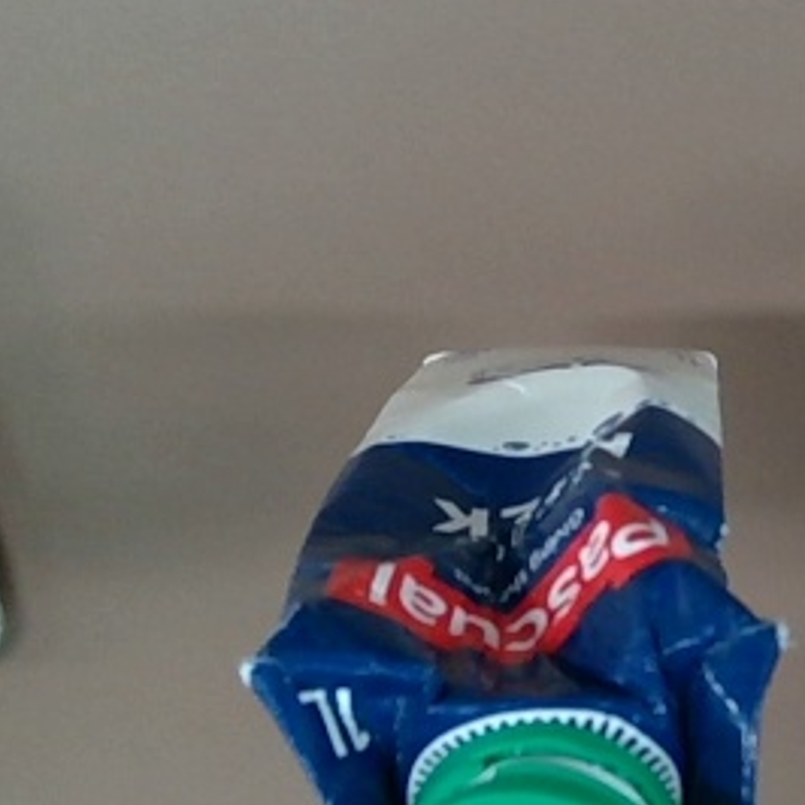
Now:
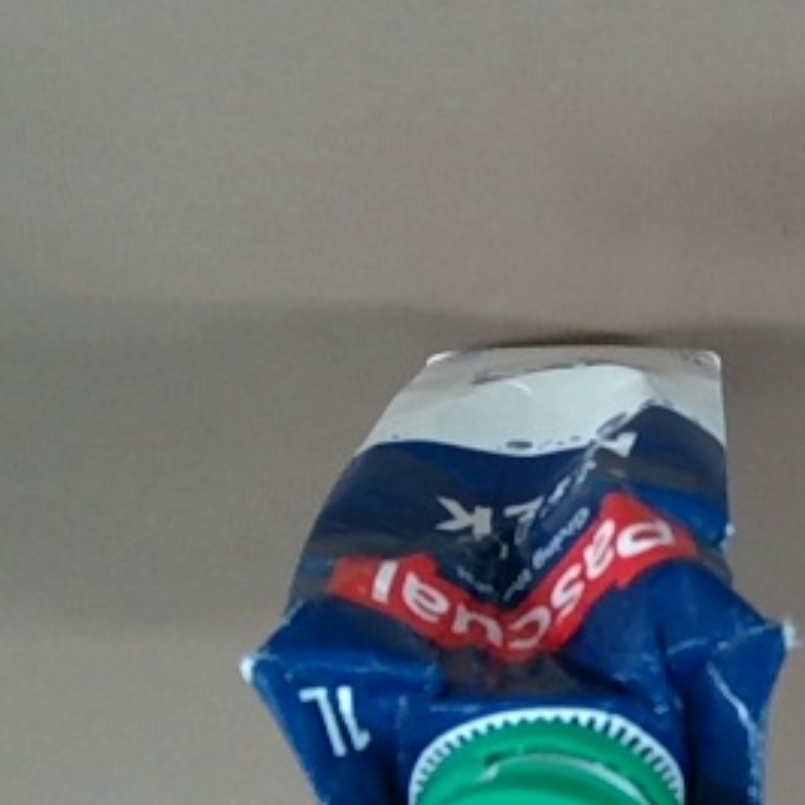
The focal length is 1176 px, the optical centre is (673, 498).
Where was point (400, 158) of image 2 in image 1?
[732, 304]
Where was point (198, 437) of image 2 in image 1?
hidden
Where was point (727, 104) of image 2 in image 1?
out of view
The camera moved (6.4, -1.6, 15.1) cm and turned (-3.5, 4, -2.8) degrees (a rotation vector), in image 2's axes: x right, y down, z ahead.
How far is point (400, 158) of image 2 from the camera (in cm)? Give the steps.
Same point in image 1: (732, 304)
Lens distortion: small
Corrected for the turn = (732, 304) rotated by (3.5, -4, 2.8) degrees = (661, 231)
Shift in x = 661 - 400 = 261 px
Pixels from centre = 661 - 673 = -12 px
Depth = (focal length × move right - pixels from centre × move ahead) / shift = (1176 × 6.4 - (-12) × 15.1) / 261 = (7526.4 - (-181.2)) / 261 = 7707.6 / 261 = 29.5 cm
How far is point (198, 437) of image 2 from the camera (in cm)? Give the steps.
Same point in image 1: hidden, so can't triangulate
Estimated depth ≈ 32.6 cm
